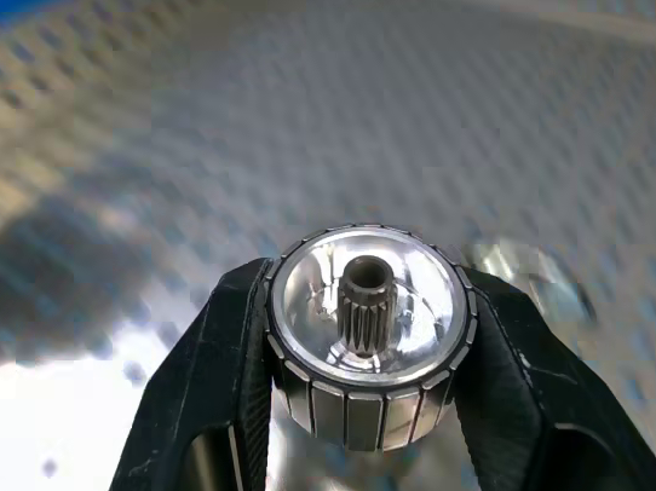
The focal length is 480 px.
A grasp on the held roller located at (367, 340) requires a jaw opening of about 3 cm.
Between the held roller located at (367, 340) and the steel tray located at (101, 175), the more distant from the lens is the steel tray.
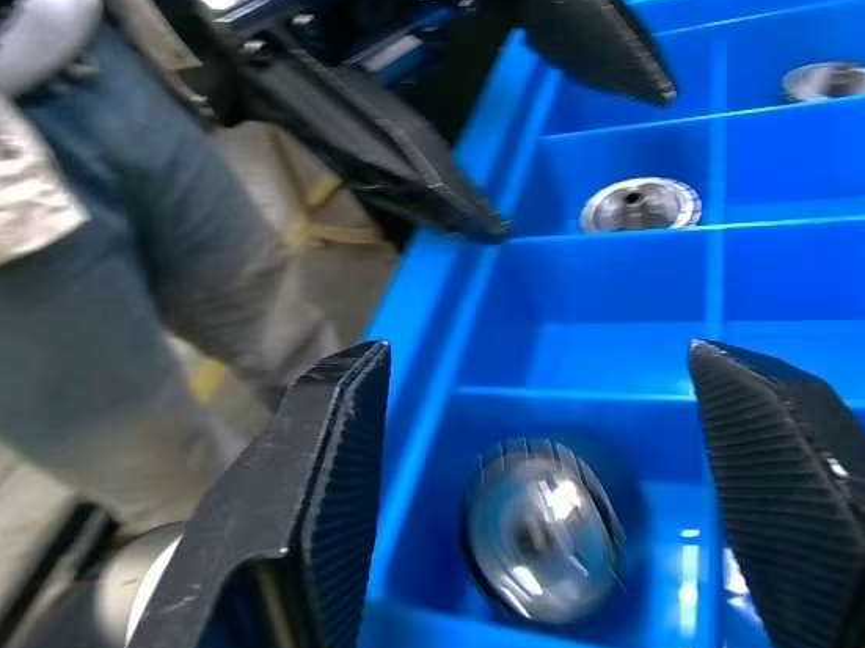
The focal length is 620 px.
A grasp on the roller located at (542, 527) requires a jaw opening of about 3 cm.
